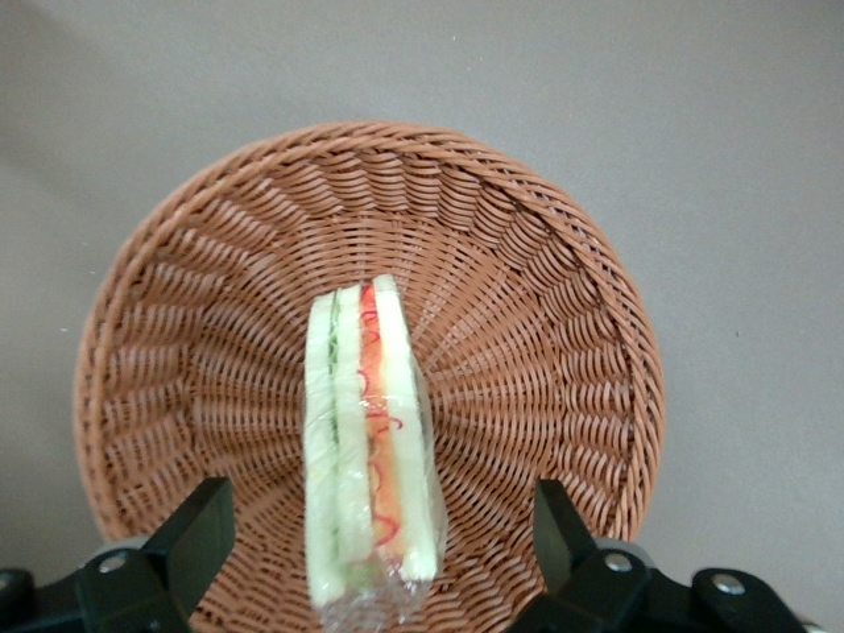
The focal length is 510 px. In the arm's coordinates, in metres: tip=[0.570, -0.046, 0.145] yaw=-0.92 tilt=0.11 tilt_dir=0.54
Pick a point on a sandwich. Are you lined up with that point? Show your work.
Sandwich: at (371, 435)
Spot straight below the gripper: (393, 445)
Error right in the picture: about -0.010 m
Error up in the picture: about 0.004 m
Picture right, in the arm's axes = (cos(yaw), sin(yaw)) = (cos(-0.92), sin(-0.92)) = (0.606, -0.796)
Picture up, in the arm's axes = (-sin(yaw), cos(yaw)) = (0.796, 0.606)
Move = error right * picture right + error up * picture up = -0.010 * (0.606, -0.796) + 0.004 * (0.796, 0.606) = (-0.003, 0.010) m
New position = tip + move = (0.570, -0.046) + (-0.003, 0.010) = (0.567, -0.036) m
Distance to move = sqrt((-0.003)^2 + 0.010^2) = 0.010 m
Lined up (within 0.02 m)? 0.010 < 0.02, so yes
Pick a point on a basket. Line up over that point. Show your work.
Basket: at (554, 264)
Spot straight below the gripper: (393, 445)
Error right in the picture: about 0.081 m
Error up in the picture: about 0.077 m
Picture right, in the arm's axes = (cos(yaw), sin(yaw)) = (cos(-0.92), sin(-0.92)) = (0.606, -0.796)
Picture up, in the arm's axes = (-sin(yaw), cos(yaw)) = (0.796, 0.606)
Move = error right * picture right + error up * picture up = 0.081 * (0.606, -0.796) + 0.077 * (0.796, 0.606) = (0.110, -0.018) m
New position = tip + move = (0.570, -0.046) + (0.110, -0.018) = (0.680, -0.064) m
Distance to move = sqrt(0.110^2 + (-0.018)^2) = 0.111 m
Lined up before moving (within 0.02 m)? 0.111 >= 0.02, so no
